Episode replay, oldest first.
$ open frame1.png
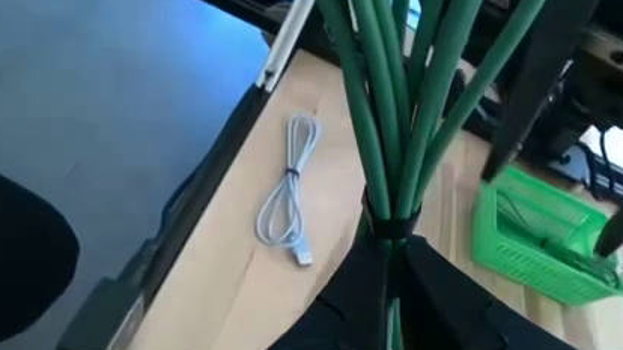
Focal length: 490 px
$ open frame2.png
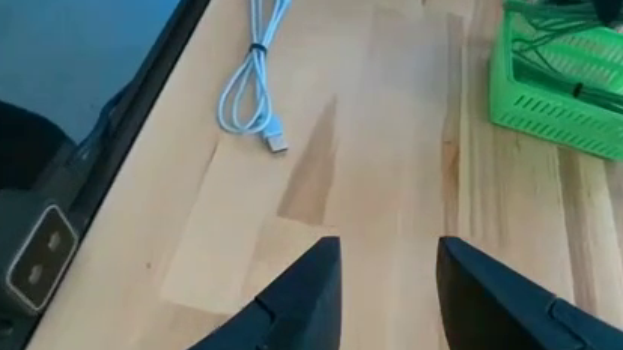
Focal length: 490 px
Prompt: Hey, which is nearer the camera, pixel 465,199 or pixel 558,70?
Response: It's pixel 465,199.

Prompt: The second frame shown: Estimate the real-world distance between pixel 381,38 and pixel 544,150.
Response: Estimated: 17.2cm.

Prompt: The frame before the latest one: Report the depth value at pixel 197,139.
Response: Looks like 155.0cm.

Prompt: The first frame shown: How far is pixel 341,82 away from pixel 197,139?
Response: About 102.2cm.

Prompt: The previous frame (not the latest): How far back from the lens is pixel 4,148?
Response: Maybe 131.4cm.

